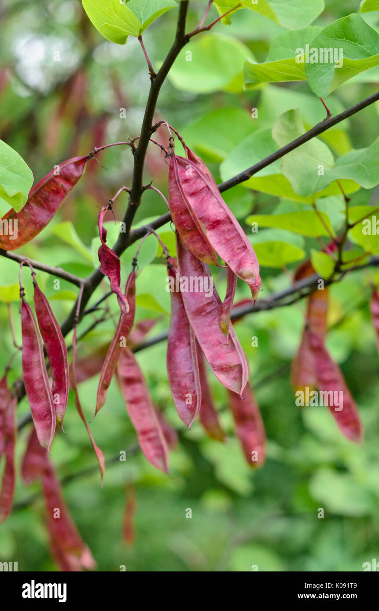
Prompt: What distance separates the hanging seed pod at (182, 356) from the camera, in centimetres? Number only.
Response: 39.7

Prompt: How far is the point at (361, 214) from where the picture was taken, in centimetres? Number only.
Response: 49.0

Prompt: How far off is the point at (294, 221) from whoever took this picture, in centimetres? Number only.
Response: 49.9

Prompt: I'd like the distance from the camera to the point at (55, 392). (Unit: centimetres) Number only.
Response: 39.3

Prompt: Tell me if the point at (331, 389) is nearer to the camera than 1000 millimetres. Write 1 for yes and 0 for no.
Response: 1

